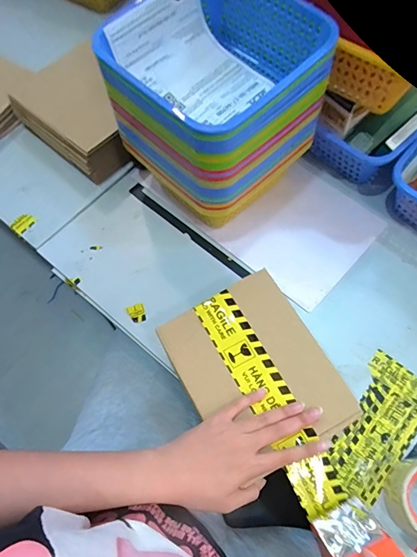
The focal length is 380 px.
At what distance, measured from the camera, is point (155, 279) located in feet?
1.91

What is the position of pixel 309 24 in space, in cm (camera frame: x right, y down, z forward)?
(12.3, -30.0, 50.6)

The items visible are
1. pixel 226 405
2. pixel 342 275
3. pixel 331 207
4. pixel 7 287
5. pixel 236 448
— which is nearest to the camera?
pixel 236 448

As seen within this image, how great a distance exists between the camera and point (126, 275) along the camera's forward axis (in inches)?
23.15

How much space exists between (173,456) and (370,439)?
10.68 inches

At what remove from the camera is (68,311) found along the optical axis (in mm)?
1366

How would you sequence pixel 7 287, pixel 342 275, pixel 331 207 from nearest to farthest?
pixel 342 275, pixel 331 207, pixel 7 287

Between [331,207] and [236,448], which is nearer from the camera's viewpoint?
[236,448]

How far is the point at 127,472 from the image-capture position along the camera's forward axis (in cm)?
32.9

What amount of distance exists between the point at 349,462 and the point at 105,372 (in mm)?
369

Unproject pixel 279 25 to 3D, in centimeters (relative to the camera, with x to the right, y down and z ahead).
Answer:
(9.2, -31.6, 53.8)

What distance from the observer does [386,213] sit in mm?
626

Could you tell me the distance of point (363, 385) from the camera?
1.606ft

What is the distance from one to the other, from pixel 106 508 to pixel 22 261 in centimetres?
136.2

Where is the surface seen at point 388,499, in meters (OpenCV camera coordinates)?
(0.219, 0.269, 0.420)

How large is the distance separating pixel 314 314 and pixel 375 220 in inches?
7.78

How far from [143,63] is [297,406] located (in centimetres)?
48.2

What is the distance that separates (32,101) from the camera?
752 mm

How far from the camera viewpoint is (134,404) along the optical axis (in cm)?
50.5

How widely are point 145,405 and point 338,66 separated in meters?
0.52

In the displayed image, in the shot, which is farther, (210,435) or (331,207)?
(331,207)

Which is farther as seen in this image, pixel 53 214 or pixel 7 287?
pixel 7 287

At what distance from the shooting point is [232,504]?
1.098ft
